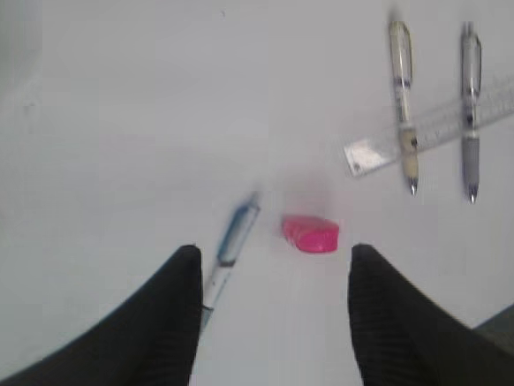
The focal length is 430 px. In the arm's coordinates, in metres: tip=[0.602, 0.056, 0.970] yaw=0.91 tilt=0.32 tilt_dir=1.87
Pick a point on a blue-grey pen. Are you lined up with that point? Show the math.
Blue-grey pen: pixel (472, 48)
Going straight down, the gripper lands at: (222, 174)
Offset right in the picture ≈ 0.192 m
Offset up in the picture ≈ 0.096 m
Picture right, in the arm's axes = (cos(yaw), sin(yaw)) = (cos(0.91), sin(0.91)) = (0.614, 0.790)
Picture up, in the arm's axes = (-sin(yaw), cos(yaw)) = (-0.790, 0.614)
Move = offset right × picture right + offset up × picture up = 0.192 × (0.614, 0.790) + 0.096 × (-0.790, 0.614) = (0.042, 0.211) m
Goal = tip + move = (0.602, 0.056) + (0.042, 0.211) = (0.644, 0.267) m
Length of the move = √(0.042² + 0.211²) = 0.215 m
Lined up (within 0.02 m)? 0.215 ≥ 0.02, so no
